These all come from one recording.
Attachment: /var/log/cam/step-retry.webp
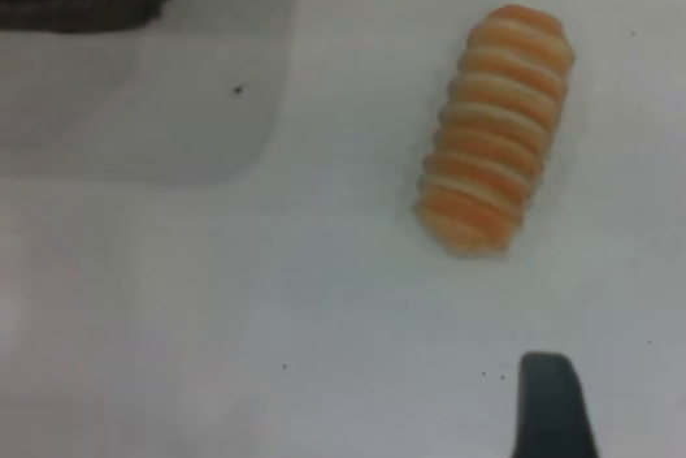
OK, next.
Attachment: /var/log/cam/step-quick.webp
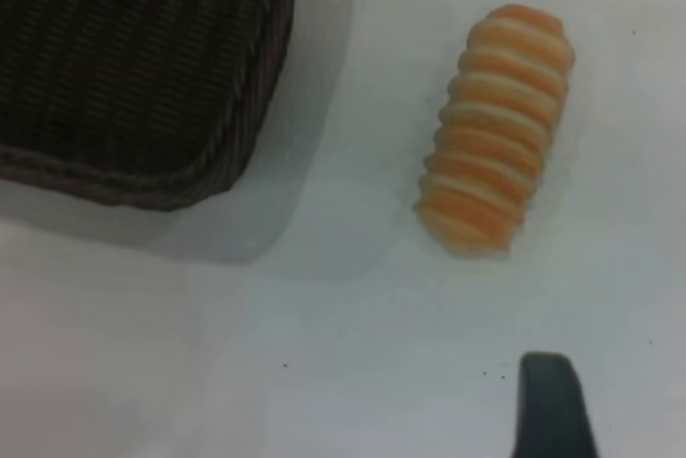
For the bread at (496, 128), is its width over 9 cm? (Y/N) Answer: N
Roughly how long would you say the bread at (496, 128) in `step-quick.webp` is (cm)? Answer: 14.5 cm
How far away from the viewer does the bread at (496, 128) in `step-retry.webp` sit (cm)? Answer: 41.8 cm
